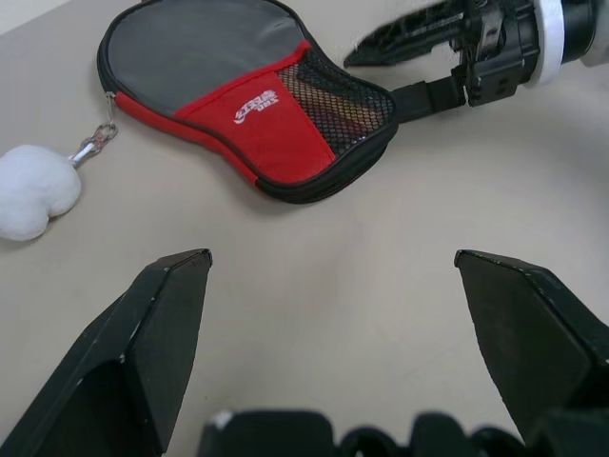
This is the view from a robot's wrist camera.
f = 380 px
The spot at pixel [71, 182] sits 8.6 inches from the camera.
The depth of the spot at pixel [475, 315] is 3.7 inches.
The distance separating the spot at pixel [463, 49] and the spot at pixel [147, 392] is roughly 9.5 inches.
The spot at pixel [147, 392] appears at a camera distance of 2.5 inches.
